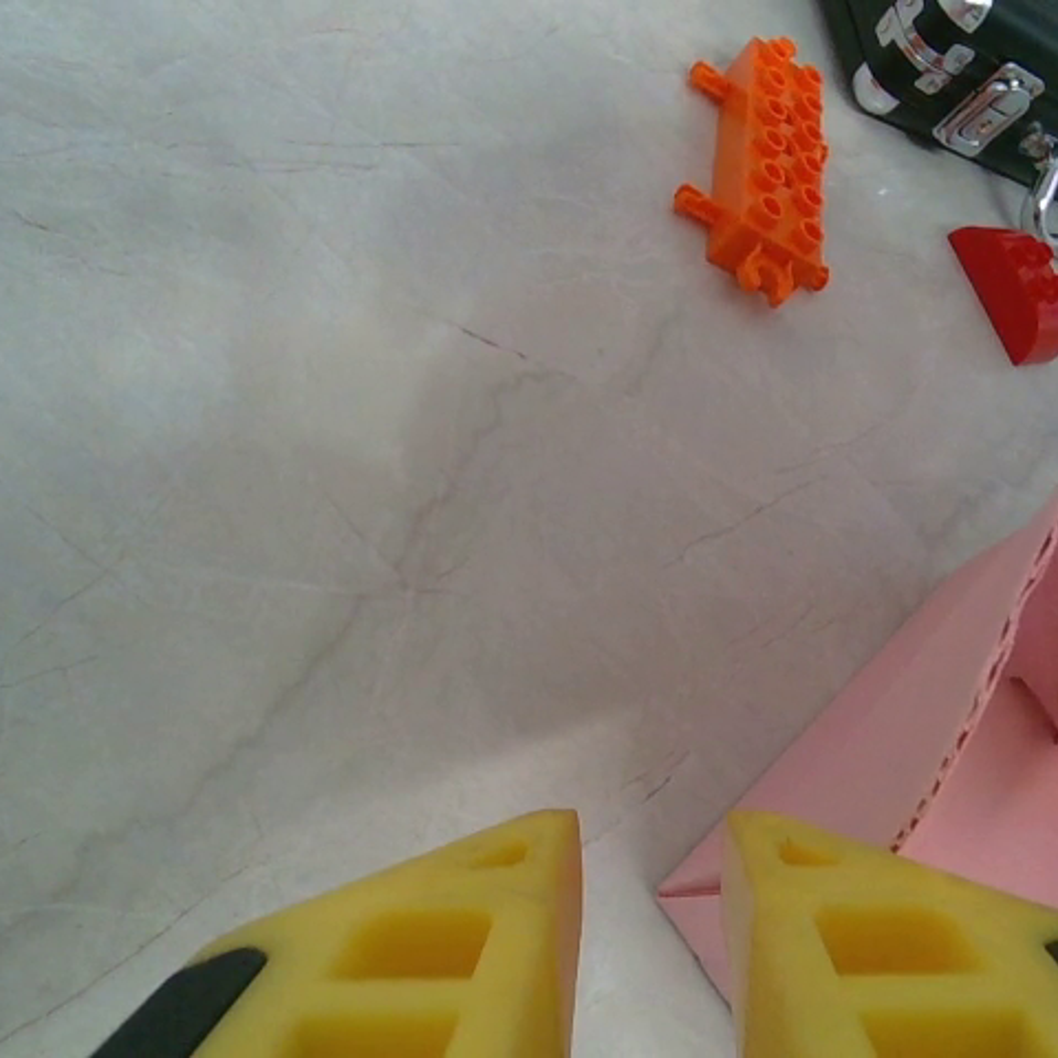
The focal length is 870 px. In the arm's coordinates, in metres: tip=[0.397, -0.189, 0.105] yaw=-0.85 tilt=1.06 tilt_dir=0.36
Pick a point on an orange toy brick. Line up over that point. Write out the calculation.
Orange toy brick: pixel (761, 166)
Spot straight below the gripper: (401, 920)
Gap right in the picture: about 0.075 m
Gap up in the picture: about 0.215 m
Picture right, in the arm's axes = (cos(yaw), sin(yaw)) = (cos(-0.85), sin(-0.85)) = (0.660, -0.751)
Picture up, in the arm's axes = (-sin(yaw), cos(yaw)) = (0.751, 0.660)
Move = gap right * picture right + gap up * picture up = 0.075 * (0.660, -0.751) + 0.215 * (0.751, 0.660) = (0.211, 0.086) m
Goal = tip + move = (0.397, -0.189) + (0.211, 0.086) = (0.608, -0.103) m
Length of the move = sqrt(0.211^2 + 0.086^2) = 0.228 m
Already lined up (within 0.02 m)? 0.228 >= 0.02, so no
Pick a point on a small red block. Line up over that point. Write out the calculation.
Small red block: pixel (1015, 294)
Spot straight below the gripper: (401, 920)
Gap right in the picture: about 0.213 m
Gap up in the picture: about 0.238 m
Picture right, in the arm's axes = (cos(yaw), sin(yaw)) = (cos(-0.85), sin(-0.85)) = (0.660, -0.751)
Picture up, in the arm's axes = (-sin(yaw), cos(yaw)) = (0.751, 0.660)
Move = gap right * picture right + gap up * picture up = 0.213 * (0.660, -0.751) + 0.238 * (0.751, 0.660) = (0.319, -0.003) m
Goal = tip + move = (0.397, -0.189) + (0.319, -0.003) = (0.716, -0.192) m
Length of the move = sqrt(0.319^2 + (-0.003)^2) = 0.319 m
Already lined up (within 0.02 m)? 0.319 >= 0.02, so no
